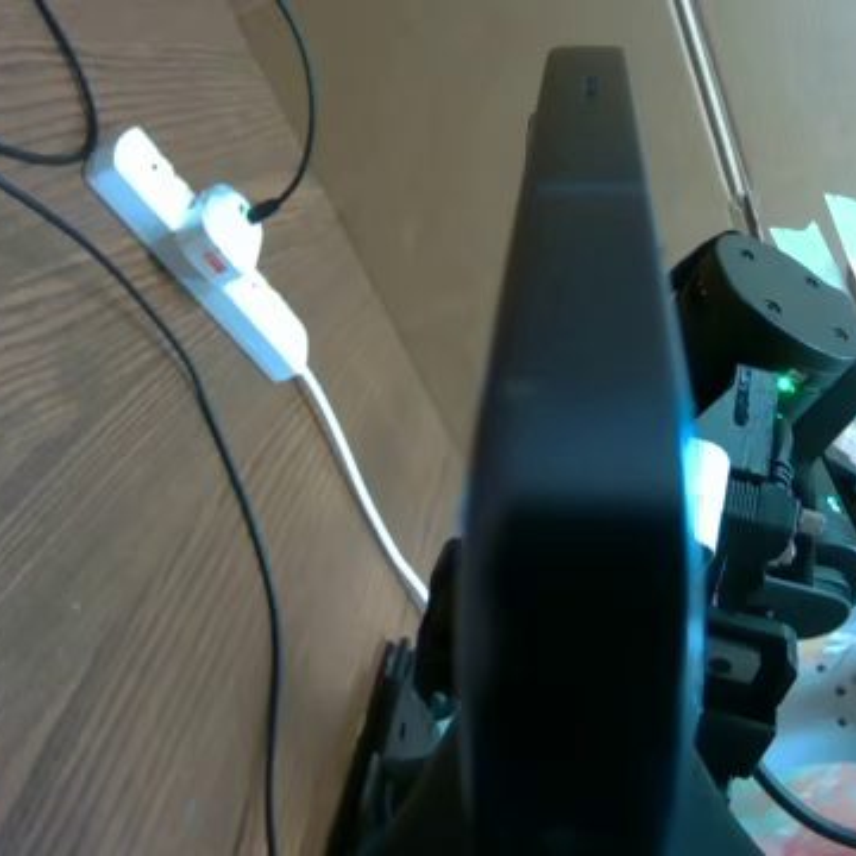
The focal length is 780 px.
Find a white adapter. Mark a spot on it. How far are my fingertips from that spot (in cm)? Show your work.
Where the fingertips would meet: pixel (532, 703), depth: about 9.5 cm
White adapter: pixel (196, 234), depth: about 50.6 cm
Forward = object depth - fingertip depth = 50.6 - 9.5 = 41.1 cm
Right of the fingertips: about -22.5 cm
Down from the fingertips: about -16.2 cm
Total distance = sqrt(forward^2 + right^2 + down^2) = sqrt(41.1^2 + (-22.5)^2 + (-16.2)^2) = 49.6 cm
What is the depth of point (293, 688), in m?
0.50
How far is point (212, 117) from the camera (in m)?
0.68
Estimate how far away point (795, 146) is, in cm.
85.0
